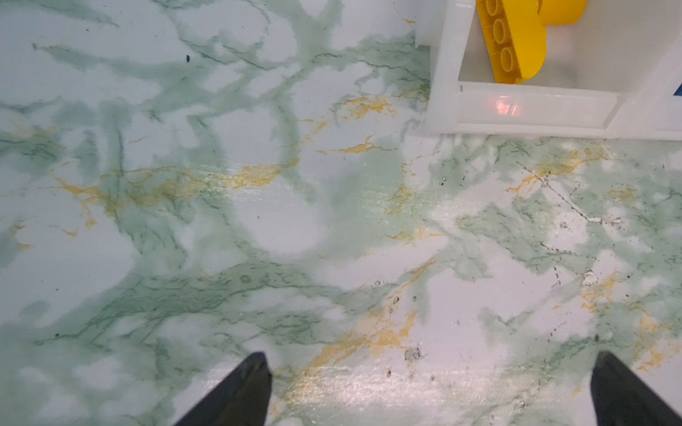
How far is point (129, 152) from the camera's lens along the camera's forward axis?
0.684ft

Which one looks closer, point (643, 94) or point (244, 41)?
point (643, 94)

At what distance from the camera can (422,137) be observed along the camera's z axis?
0.681ft

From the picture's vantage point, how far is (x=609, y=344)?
214 mm

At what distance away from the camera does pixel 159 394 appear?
0.703 feet

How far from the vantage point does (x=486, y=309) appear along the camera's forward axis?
21.3 cm

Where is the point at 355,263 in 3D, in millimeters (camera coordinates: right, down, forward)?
(11, 26, 211)

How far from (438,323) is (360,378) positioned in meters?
0.051

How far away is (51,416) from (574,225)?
11.26 inches

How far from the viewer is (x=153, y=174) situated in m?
0.209

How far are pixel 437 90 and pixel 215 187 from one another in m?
0.124

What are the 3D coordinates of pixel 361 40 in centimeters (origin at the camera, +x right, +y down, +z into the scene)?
(1.2, -9.4, 20.5)

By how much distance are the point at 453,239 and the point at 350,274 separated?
0.205 ft

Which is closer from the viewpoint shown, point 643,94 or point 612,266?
point 643,94

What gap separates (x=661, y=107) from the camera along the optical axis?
16.2 cm

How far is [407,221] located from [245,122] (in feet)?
0.335

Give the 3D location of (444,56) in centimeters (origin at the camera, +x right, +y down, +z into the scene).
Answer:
(4.6, -6.5, 15.1)

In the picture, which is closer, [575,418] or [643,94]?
[643,94]

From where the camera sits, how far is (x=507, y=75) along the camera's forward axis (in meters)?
0.183

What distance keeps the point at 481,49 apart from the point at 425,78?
40 mm

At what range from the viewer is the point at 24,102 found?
0.207m
